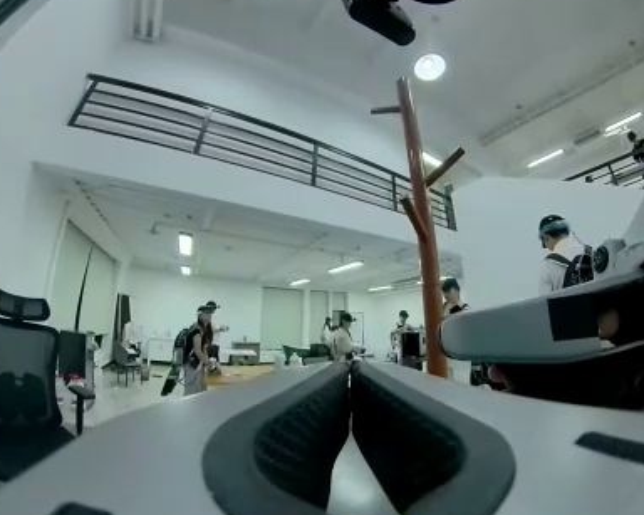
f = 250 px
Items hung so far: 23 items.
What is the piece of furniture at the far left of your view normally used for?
It is an office chair, used for sitting on, usually at a desk.

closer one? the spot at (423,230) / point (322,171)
the spot at (423,230)

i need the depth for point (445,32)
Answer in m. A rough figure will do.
3.2 metres

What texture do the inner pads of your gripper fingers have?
A bumpy, grid-like texture

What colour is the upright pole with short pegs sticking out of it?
Reddish brown

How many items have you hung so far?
23 items

